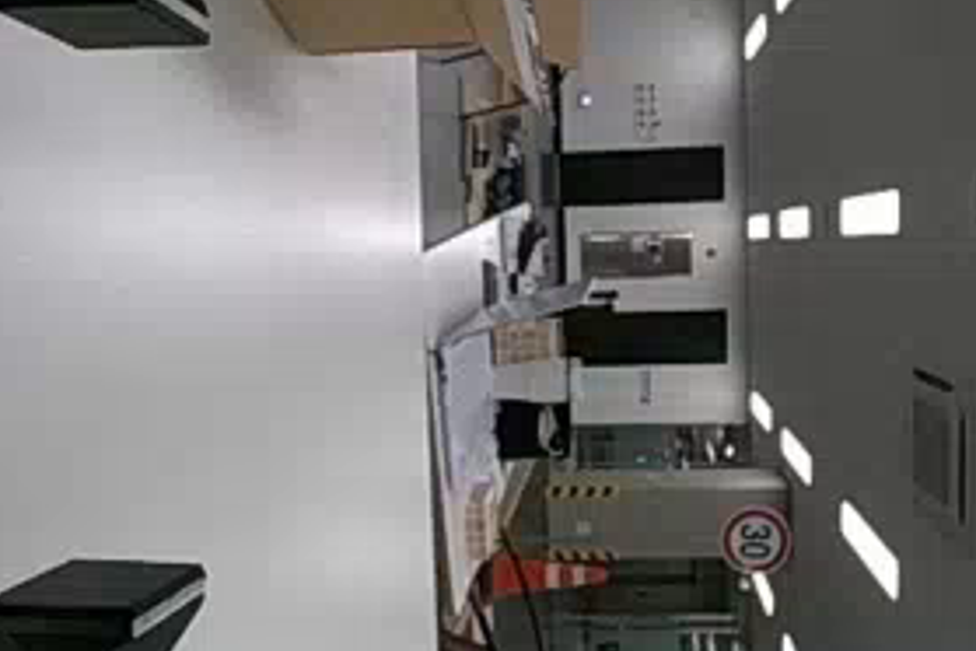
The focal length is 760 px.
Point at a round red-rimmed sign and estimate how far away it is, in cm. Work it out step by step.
Pixel: (757, 537)
Edge pixels: (722, 540), (788, 540)
Apparent span = 788 − 722 = 66 px
True span ≈ 45.5 cm
Distance = focal length × true span / apparent span = 760 × 45.5 / 66 = 523.9 cm
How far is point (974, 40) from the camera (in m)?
3.554
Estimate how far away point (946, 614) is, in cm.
413.1
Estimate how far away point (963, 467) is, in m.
3.843
